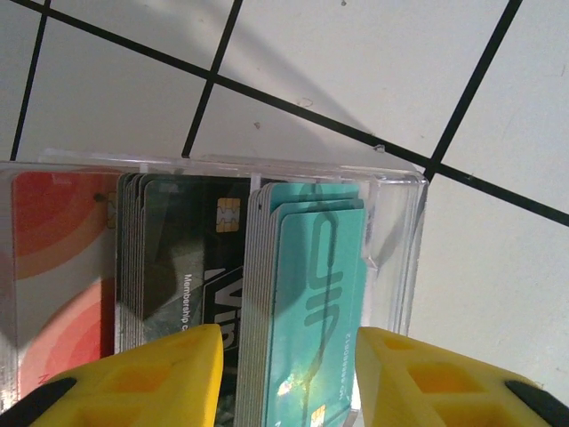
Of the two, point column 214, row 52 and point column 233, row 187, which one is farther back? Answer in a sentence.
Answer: It's point column 214, row 52.
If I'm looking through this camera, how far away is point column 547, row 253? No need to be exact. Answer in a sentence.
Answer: The depth is 126 millimeters.
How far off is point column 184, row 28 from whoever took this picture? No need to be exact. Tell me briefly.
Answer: Roughly 156 millimeters from the viewpoint.
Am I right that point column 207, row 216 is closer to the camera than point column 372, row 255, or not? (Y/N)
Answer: Y
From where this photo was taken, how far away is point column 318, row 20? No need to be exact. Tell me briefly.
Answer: About 139 millimeters.
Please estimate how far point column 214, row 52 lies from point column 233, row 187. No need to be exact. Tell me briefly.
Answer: Approximately 80 millimeters.
